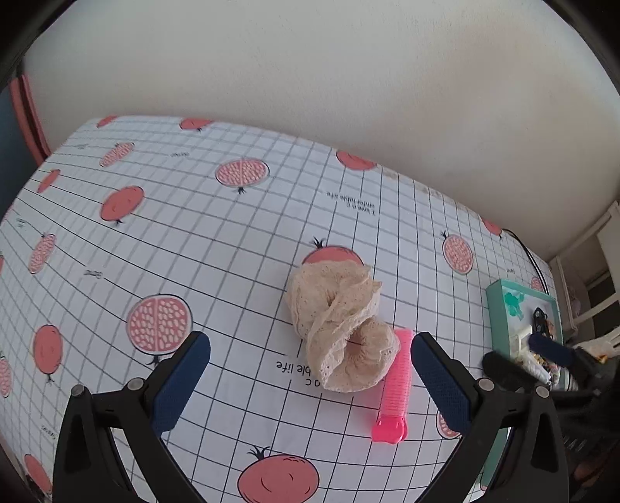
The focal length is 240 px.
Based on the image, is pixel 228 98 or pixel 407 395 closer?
pixel 407 395

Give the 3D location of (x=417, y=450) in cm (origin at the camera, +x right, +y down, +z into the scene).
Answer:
(10.8, 18.3, 16.6)

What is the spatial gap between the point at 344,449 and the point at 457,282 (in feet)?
0.80

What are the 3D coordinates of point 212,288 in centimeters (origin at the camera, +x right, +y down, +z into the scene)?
(-9.1, 2.1, 21.3)

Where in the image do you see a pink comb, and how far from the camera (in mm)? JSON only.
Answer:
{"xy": [394, 383], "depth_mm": 174}

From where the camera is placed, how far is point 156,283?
0.663 ft

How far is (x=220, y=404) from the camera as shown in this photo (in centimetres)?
16.5

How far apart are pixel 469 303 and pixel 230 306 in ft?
0.94

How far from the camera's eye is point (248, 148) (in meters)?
0.32

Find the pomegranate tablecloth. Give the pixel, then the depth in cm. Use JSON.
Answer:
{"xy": [194, 232], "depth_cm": 23.6}

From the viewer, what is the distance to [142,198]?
244mm

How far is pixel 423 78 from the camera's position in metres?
0.26

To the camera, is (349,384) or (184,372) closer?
(184,372)

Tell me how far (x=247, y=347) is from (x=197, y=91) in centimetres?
49.8

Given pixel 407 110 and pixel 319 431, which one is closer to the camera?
pixel 319 431

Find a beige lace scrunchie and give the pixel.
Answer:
[341,329]

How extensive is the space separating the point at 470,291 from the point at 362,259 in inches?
6.56

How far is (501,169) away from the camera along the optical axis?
331 mm

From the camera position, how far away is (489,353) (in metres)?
0.23

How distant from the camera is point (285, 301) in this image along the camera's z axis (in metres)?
0.22
